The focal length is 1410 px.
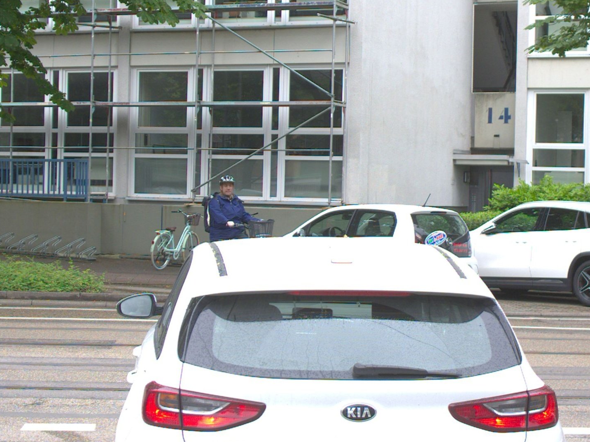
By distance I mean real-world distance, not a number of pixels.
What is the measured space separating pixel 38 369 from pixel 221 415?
7416mm

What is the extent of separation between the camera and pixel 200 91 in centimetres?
3379

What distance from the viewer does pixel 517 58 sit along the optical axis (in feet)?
129

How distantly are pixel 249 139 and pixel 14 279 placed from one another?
1687 cm

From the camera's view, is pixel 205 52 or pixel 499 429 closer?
pixel 499 429

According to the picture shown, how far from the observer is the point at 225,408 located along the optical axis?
4944 mm

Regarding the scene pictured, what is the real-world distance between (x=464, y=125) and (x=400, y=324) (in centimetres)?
2997

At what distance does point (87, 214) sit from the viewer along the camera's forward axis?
30.0m

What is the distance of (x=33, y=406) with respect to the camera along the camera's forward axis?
10273 mm

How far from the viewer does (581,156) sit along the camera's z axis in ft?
124

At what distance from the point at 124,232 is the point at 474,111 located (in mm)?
10165

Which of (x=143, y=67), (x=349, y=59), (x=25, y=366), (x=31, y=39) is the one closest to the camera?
(x=25, y=366)

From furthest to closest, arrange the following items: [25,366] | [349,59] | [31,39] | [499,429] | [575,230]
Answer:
1. [349,59]
2. [31,39]
3. [575,230]
4. [25,366]
5. [499,429]

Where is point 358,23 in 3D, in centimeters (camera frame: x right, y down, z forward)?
(133, -406, 2919)

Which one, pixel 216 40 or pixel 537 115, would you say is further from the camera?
pixel 537 115

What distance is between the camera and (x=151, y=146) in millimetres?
31833

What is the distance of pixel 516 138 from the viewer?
35851 mm

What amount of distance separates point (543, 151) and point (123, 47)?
10751 millimetres

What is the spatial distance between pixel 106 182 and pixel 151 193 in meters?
1.28

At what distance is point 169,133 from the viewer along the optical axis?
31.2m

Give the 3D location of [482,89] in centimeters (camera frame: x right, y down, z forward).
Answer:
(480, -335, 3609)

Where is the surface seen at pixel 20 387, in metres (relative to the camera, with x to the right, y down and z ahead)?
(-2.15, 1.30, 11.05)
